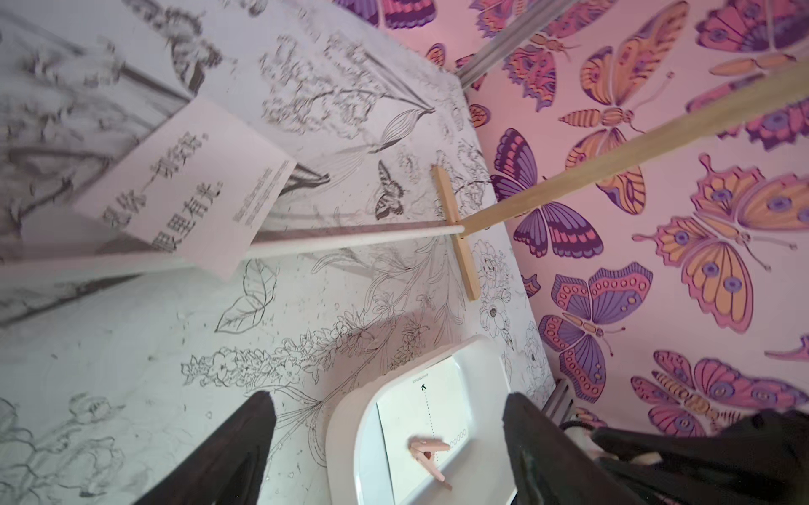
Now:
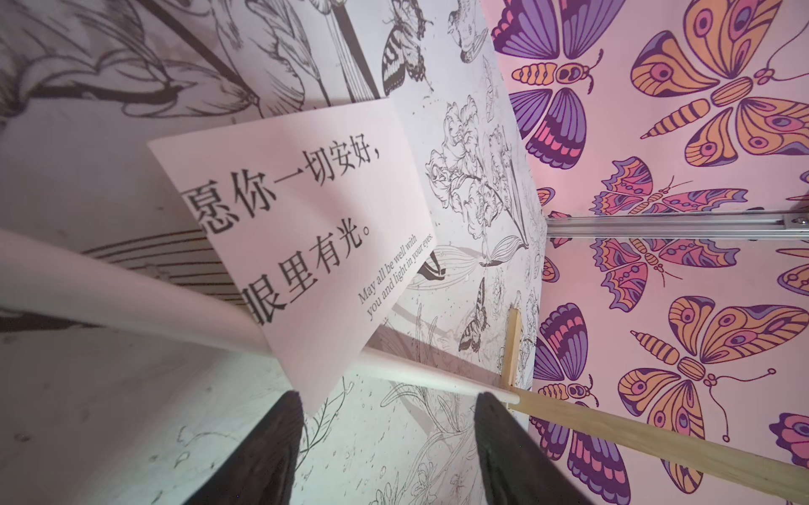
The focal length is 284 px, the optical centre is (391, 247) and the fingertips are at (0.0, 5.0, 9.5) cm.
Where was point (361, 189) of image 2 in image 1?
[203, 162]
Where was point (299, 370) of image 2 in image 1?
[207, 264]
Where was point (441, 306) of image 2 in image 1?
[338, 199]
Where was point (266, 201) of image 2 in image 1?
[141, 201]
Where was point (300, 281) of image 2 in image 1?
[184, 227]
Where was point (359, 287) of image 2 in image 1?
[231, 215]
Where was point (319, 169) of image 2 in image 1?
[165, 170]
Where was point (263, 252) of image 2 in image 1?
[154, 223]
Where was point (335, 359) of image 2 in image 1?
[231, 253]
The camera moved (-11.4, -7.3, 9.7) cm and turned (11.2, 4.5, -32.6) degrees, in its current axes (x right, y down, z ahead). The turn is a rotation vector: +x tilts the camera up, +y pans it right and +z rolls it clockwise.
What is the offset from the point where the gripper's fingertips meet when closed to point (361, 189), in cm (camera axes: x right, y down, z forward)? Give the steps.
Match in image 1: (203, 162)
Lens distortion: small
Without the rotation = (203, 162) rotated by (-11.2, -4.5, 32.6) degrees = (246, 124)
Shift in x = 246 - 361 = -115 px
Pixels from centre = 246 - 391 = -145 px
Depth = (focal length * move right - pixels from centre * move ahead) / shift = (284 * (-11.4) - (-145) * 9.7) / (-115) = (-3237.6 - (-1406.5)) / (-115) = -1831.1 / (-115) = 15.9 cm
Right of the camera = (x - centre x) * depth / focal length = (361 - 391) * 15.9 / 284 = -1.7 cm
Down from the camera = (y - centre y) * depth / focal length = (189 - 247) * 15.9 / 284 = -3.2 cm
Offset = (right, down, depth) - fingertips = (-1.7, -3.2, 15.9) - (0.0, 5.0, 9.5) = (-1.7, -8.2, 6.4) cm
Between the fingers? no
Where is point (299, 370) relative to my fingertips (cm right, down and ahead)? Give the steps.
Match in image 1: (207, 264)
Lens distortion: small
Without the rotation = (207, 264) rotated by (-11.2, -4.5, 32.6) degrees = (181, 205)
Shift in y = 205 - 370 = -165 px
Pixels from centre = 205 - 247 = -42 px
Depth = (focal length * move down - pixels from centre * move ahead) / shift = (284 * (-7.3) - (-42) * 9.7) / (-165) = (-2073.2 - (-407.4)) / (-165) = -1665.8 / (-165) = 10.1 cm
Right of the camera ~ -3.3 cm
Down from the camera ~ 4.1 cm
Offset = (right, down, depth) - fingertips = (-3.3, 4.1, 10.1) - (0.0, 5.0, 9.5) = (-3.3, -0.9, 0.6) cm
Between the fingers? maybe
